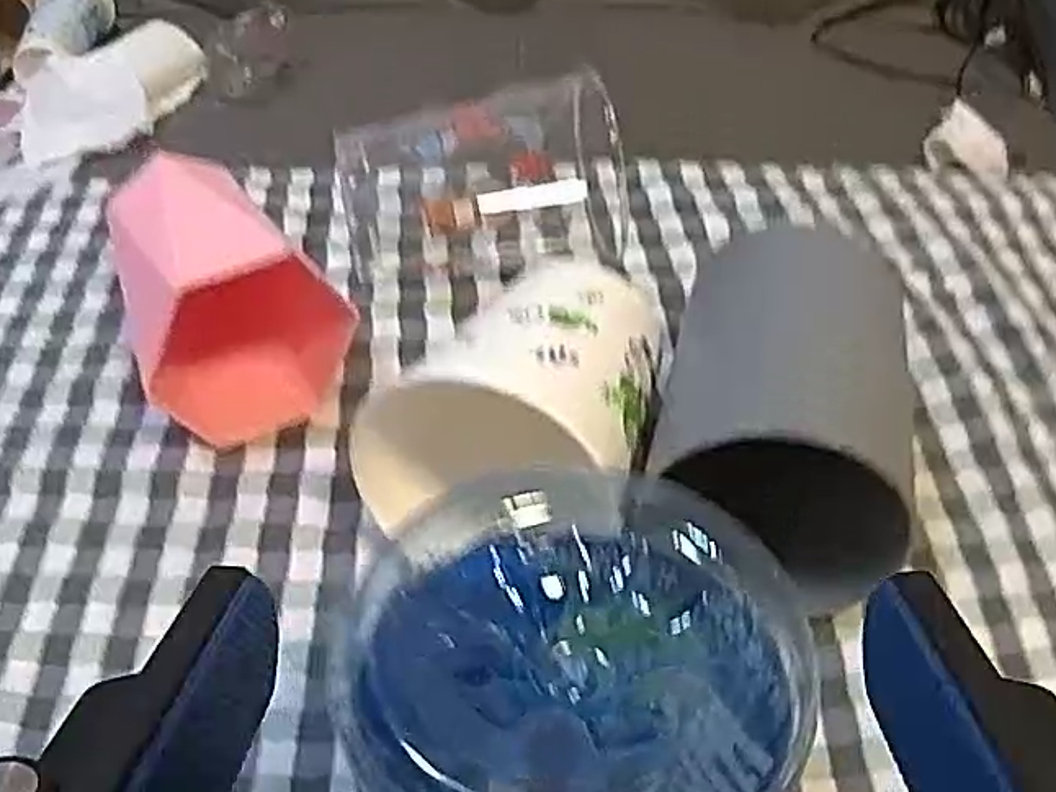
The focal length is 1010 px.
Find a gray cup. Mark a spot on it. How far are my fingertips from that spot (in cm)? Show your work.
Where the fingertips would meet: pixel (565, 586), depth ≈ 13.1 cm
Gray cup: pixel (782, 388), depth ≈ 23.5 cm
Ahead = object depth - fingertip depth = 23.5 - 13.1 = 10.4 cm
Right of the fingertips ≈ 5.1 cm
Down from the fingertips ≈ -1.9 cm
Total distance = √(ahead² + right² + down²) = √(10.4² + 5.1² + (-1.9)²) = 11.7 cm
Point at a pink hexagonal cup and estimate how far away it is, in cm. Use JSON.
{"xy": [237, 336], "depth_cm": 28.2}
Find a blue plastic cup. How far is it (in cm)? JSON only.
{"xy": [572, 676], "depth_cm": 12.7}
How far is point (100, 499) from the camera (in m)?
0.278
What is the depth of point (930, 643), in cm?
9.2
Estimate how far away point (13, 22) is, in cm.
91.4
